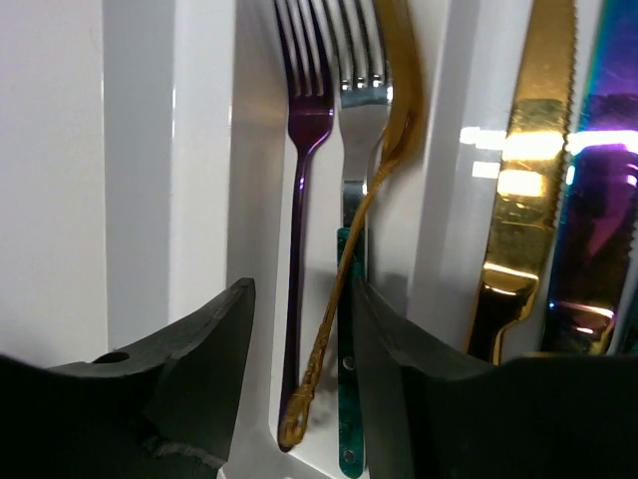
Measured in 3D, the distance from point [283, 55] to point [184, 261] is 0.135 m.
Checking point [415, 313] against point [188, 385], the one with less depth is point [188, 385].
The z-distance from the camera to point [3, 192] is 0.400 m.
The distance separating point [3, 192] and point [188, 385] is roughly 0.449 m.
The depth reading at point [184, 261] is 0.241 m.
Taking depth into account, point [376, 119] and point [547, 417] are 0.138 m apart.
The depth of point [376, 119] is 0.154 m.
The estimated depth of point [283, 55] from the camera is 0.170 m.
